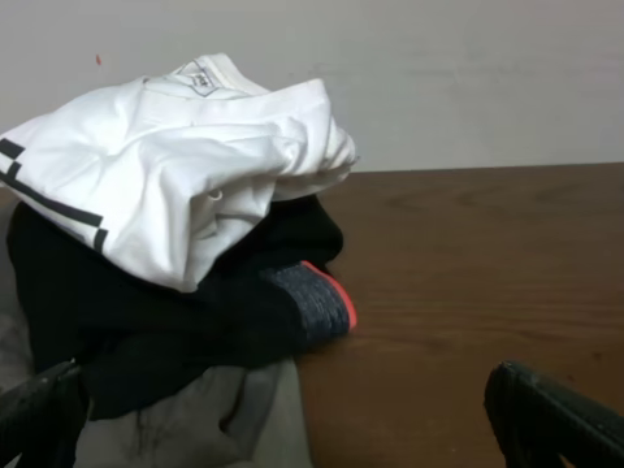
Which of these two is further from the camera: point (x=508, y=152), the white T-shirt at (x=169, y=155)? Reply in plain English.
Of the two, point (x=508, y=152) and the white T-shirt at (x=169, y=155), the farther is point (x=508, y=152).
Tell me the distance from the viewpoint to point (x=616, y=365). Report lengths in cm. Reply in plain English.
The range from the camera to point (x=616, y=365) is 32.6 centimetres.
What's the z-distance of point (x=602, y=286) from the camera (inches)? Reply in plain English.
The camera is separated from point (x=602, y=286) by 16.1 inches.
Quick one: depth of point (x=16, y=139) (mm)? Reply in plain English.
The depth of point (x=16, y=139) is 240 millimetres.
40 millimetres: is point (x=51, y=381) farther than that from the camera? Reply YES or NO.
YES
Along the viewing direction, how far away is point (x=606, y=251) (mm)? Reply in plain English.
Point (x=606, y=251) lies at roughly 461 millimetres from the camera.
